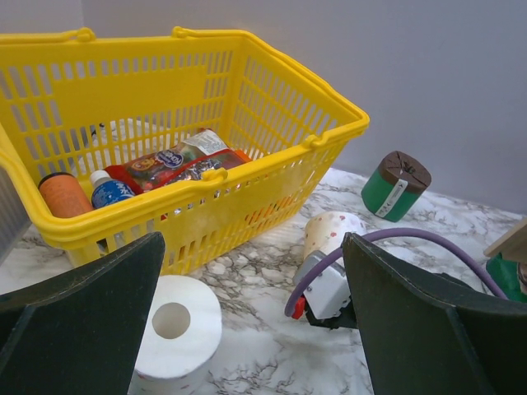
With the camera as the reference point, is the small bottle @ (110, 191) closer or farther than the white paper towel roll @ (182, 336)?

Farther

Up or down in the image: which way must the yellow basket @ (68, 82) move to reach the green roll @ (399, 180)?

Down

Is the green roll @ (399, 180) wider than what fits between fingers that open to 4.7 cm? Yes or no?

Yes

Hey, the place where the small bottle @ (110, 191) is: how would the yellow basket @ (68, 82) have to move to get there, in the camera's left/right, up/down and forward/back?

4.2 cm to the right, 15.2 cm down, 3.8 cm forward

